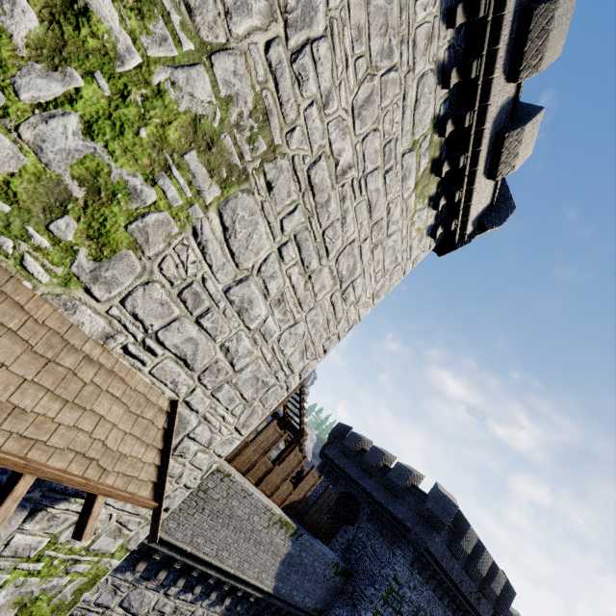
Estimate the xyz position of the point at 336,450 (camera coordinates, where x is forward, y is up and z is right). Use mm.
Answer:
(24891, -11551, 2295)

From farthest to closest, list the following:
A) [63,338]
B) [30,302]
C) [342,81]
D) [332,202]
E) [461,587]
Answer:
[461,587]
[332,202]
[342,81]
[63,338]
[30,302]

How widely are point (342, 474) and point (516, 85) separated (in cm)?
2363

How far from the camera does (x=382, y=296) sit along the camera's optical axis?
30.0 ft

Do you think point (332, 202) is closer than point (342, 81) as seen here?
No

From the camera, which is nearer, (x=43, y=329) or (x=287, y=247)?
(x=43, y=329)

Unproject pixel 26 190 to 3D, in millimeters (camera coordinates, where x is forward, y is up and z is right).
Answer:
(2979, 1140, -2723)

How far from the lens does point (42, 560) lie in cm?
496

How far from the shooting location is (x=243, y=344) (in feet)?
19.6

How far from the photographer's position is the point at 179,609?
11.2 m

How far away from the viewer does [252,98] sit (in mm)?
4066

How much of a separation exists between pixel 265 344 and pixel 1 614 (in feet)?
19.4

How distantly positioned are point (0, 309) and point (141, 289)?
1389 millimetres

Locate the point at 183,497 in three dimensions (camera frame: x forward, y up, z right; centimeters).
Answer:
(678, -416, -274)

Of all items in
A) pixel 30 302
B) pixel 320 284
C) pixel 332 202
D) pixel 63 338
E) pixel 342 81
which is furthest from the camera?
pixel 320 284

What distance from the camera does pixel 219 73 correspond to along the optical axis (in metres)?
3.68

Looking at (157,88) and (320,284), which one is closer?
(157,88)

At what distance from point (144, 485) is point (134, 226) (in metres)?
3.98

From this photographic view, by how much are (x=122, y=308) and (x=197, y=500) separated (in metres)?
8.53

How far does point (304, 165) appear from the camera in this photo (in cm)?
511

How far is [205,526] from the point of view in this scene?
10.3 metres

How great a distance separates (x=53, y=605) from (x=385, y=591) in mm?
16811

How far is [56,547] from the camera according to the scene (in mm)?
5027
